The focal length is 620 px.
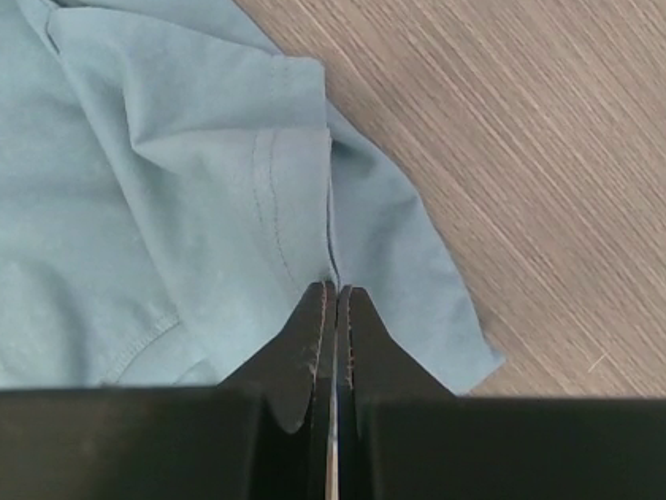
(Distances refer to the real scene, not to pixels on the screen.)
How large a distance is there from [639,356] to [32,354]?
0.314m

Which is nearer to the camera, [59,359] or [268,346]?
[268,346]

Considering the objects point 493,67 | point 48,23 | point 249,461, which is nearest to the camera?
point 249,461

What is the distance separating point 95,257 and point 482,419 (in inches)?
10.98

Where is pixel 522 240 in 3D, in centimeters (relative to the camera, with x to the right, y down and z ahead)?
(9.9, -0.5, 32.3)

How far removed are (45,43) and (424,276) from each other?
0.206 m

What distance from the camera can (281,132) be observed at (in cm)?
25.6

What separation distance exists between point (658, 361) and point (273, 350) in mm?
314

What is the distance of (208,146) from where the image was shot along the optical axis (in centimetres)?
26.3

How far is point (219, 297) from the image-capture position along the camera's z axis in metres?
0.287

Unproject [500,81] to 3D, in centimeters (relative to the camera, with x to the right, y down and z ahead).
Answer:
(8.5, -8.5, 30.9)

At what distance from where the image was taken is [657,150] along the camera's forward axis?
12.86 inches

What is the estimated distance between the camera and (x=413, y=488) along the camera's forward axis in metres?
0.033

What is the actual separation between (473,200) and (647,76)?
116mm

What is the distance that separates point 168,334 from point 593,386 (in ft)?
0.751

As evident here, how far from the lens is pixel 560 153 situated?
12.56 inches

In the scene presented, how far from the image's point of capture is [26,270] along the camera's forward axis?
284 millimetres

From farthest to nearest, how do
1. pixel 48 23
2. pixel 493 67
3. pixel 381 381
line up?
pixel 493 67, pixel 48 23, pixel 381 381

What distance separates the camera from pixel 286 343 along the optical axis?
104mm

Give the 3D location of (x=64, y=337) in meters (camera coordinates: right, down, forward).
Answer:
(-0.124, 0.040, 0.290)

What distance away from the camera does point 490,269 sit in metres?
0.323

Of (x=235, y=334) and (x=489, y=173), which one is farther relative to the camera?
(x=489, y=173)

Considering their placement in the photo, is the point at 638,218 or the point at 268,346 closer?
the point at 268,346
